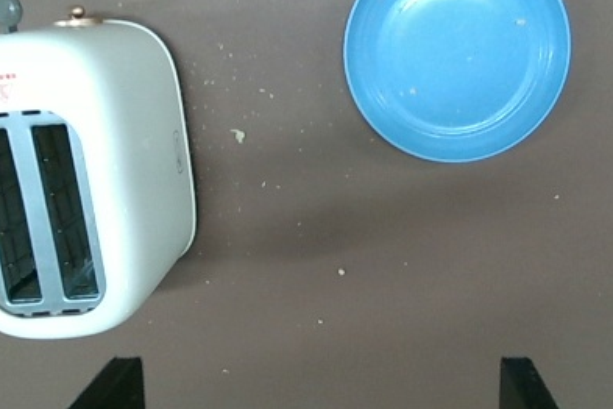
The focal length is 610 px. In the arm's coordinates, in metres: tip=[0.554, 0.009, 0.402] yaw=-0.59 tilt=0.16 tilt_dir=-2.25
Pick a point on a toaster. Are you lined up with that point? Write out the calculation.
Toaster: at (56, 127)
Where the gripper would land: (357, 104)
Gap right in the image ~ -0.207 m
Gap up in the image ~ 0.011 m, ignoring height (the point only appears below the landing spot because of the viewpoint)
Image right, in the arm's axes = (cos(yaw), sin(yaw)) = (cos(-0.59), sin(-0.59)) = (0.831, -0.556)
Image up, in the arm's axes = (-sin(yaw), cos(yaw)) = (0.556, 0.831)
Move = gap right * image right + gap up * image up = -0.207 * (0.831, -0.556) + 0.011 * (0.556, 0.831) = (-0.166, 0.124) m
Goal = tip + move = (0.554, 0.009) + (-0.166, 0.124) = (0.388, 0.133) m
Distance to move = sqrt((-0.166)**2 + 0.124**2) = 0.207 m
Lined up (within 0.02 m)? 0.207 >= 0.02, so no
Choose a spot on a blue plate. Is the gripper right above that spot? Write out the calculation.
Blue plate: at (456, 39)
Where the gripper would land: (357, 104)
Gap right in the image ~ 0.090 m
Gap up in the image ~ 0.054 m
Image right, in the arm's axes = (cos(yaw), sin(yaw)) = (cos(-0.59), sin(-0.59)) = (0.831, -0.556)
Image up, in the arm's axes = (-sin(yaw), cos(yaw)) = (0.556, 0.831)
Move = gap right * image right + gap up * image up = 0.090 * (0.831, -0.556) + 0.054 * (0.556, 0.831) = (0.105, -0.005) m
Goal = tip + move = (0.554, 0.009) + (0.105, -0.005) = (0.659, 0.004) m
Distance to move = sqrt(0.105**2 + (-0.005)**2) = 0.105 m
Lined up (within 0.02 m)? 0.105 >= 0.02, so no
